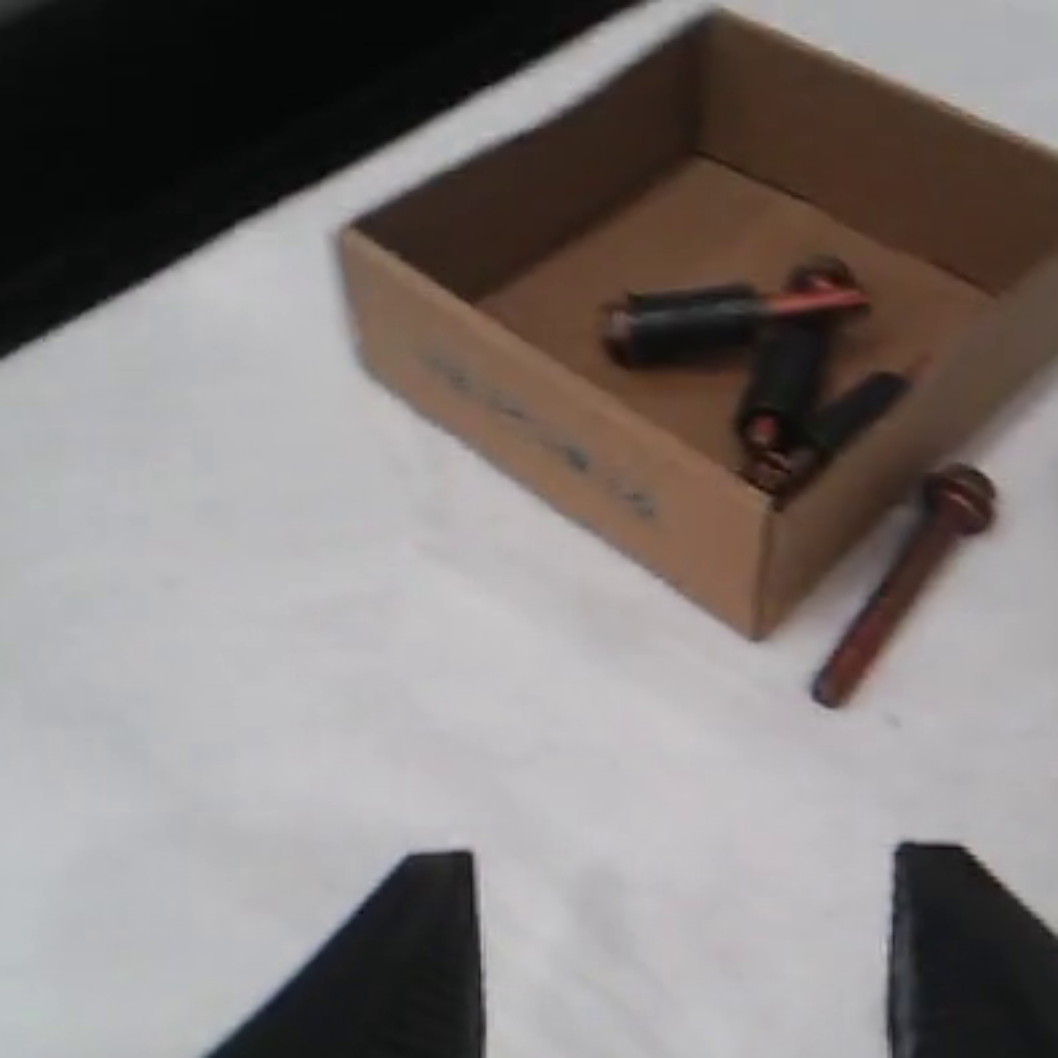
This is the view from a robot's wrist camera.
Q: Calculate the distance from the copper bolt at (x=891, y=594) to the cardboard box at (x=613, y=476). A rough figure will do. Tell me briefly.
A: Looks like 7 cm.
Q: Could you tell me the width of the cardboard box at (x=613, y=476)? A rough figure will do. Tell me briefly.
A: Something like 15 cm.
